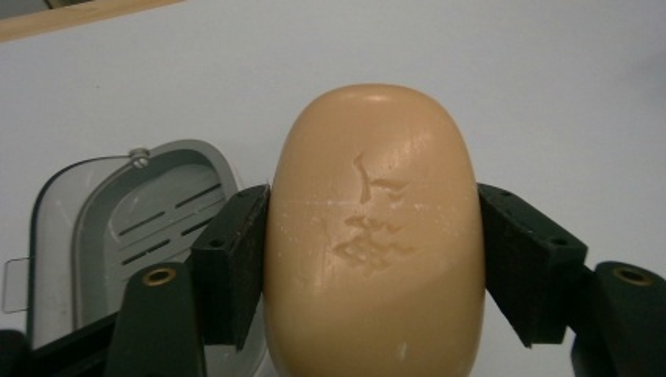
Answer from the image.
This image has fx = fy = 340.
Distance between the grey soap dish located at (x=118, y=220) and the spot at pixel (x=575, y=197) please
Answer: Roughly 281 millimeters in a straight line.
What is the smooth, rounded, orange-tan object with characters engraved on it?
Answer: It appears to be a bar of soap.
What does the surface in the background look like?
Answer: It is a plain, pale white or light grey surface.
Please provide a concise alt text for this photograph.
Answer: A robotic gripper holds an engraved bar of soap above a pale surface, with a grey slotted soap dish and its clear lid nearby.
